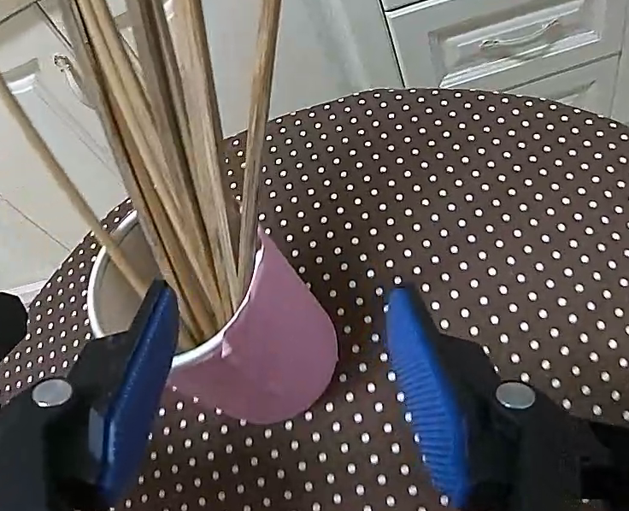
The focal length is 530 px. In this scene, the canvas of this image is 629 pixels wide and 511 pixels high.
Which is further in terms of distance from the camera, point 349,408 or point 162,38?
point 349,408

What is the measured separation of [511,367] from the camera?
0.24 meters

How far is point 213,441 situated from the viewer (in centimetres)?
26.9

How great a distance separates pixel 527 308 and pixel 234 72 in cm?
54.4

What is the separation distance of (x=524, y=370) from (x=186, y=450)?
0.587ft

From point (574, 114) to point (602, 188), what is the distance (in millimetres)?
56

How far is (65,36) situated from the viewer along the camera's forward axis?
0.57m

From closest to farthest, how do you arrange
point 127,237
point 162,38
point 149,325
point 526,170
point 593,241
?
point 149,325 → point 162,38 → point 127,237 → point 593,241 → point 526,170

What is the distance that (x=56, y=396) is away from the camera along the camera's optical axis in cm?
7.8

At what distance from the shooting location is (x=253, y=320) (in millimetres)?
184

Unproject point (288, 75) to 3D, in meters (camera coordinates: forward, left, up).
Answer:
(0.696, 0.035, 0.247)

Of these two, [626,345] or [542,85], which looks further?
[542,85]

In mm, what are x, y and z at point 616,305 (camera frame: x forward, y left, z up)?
(235, -152, -31)

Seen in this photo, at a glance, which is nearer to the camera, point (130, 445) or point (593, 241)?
point (130, 445)

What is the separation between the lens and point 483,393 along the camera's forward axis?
3.35 inches

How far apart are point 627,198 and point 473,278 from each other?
0.10 meters

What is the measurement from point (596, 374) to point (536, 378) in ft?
0.10

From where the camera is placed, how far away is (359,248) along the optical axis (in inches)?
11.73

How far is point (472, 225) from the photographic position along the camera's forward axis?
0.28 m

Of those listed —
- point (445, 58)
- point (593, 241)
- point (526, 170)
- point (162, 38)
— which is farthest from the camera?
point (445, 58)

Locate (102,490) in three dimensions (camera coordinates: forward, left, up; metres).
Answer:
(0.069, 0.031, -0.037)

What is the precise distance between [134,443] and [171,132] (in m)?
0.14

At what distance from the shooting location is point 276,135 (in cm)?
35.7
